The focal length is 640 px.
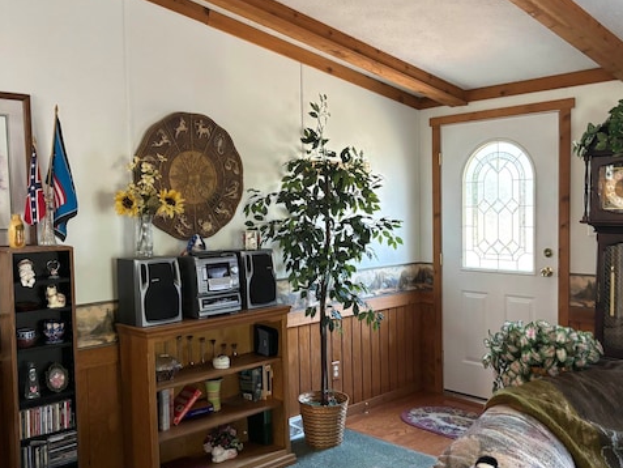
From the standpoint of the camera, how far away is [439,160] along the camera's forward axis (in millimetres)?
4873

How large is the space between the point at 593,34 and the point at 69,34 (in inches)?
101

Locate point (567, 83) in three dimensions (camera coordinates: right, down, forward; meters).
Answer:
(1.65, -0.97, 4.14)

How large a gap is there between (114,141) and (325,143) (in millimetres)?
1384

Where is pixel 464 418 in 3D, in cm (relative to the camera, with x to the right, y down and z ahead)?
(105, 127, 436)

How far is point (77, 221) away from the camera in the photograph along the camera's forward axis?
3135mm

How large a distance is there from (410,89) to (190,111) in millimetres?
1696

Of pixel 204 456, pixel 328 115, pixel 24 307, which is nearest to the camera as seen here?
pixel 24 307

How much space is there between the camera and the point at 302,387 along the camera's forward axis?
13.8 feet

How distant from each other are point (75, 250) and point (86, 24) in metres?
1.10

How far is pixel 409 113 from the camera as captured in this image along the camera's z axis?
492 cm

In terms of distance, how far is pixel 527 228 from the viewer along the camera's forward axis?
439cm

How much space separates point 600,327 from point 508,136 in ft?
4.82

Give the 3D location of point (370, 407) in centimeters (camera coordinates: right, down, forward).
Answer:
(43, 125, 460)

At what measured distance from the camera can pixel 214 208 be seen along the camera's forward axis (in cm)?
365

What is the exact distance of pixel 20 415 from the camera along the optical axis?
275 centimetres

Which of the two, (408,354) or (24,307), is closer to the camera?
(24,307)

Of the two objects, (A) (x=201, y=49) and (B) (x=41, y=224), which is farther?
(A) (x=201, y=49)

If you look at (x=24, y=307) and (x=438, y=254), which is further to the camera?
(x=438, y=254)

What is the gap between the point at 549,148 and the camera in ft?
13.9

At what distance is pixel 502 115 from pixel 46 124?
2954 mm

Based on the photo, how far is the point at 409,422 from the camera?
14.1ft

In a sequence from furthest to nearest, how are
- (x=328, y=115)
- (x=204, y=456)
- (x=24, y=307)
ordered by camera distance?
1. (x=328, y=115)
2. (x=204, y=456)
3. (x=24, y=307)
